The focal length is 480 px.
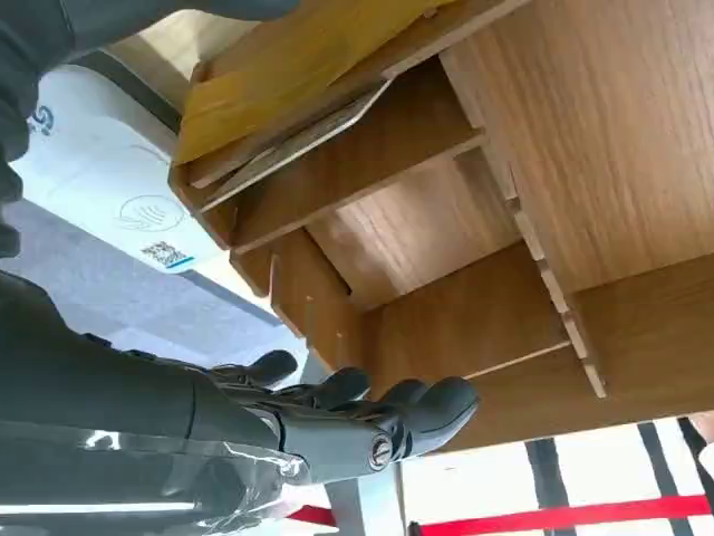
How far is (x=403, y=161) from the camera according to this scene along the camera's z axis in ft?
0.50

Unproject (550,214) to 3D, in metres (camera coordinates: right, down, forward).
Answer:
(0.081, -0.022, 0.203)

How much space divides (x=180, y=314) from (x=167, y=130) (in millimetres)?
1974

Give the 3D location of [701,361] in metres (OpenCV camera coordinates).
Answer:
(0.134, 0.036, 0.189)

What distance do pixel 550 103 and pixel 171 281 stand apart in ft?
5.96

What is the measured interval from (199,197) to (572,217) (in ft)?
0.49

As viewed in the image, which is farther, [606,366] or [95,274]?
[95,274]

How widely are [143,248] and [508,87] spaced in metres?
0.20

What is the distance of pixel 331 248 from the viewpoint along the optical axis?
23.3 centimetres

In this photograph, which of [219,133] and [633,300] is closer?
[219,133]

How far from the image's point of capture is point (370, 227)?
0.728 feet

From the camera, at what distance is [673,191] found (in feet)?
0.62

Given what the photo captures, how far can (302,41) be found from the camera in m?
0.17

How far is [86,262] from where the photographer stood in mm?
1673

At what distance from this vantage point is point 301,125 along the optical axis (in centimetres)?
14.8

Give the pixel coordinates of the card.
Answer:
(291, 146)

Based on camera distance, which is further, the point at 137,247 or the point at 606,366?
the point at 137,247

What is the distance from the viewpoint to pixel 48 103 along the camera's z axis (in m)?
0.18
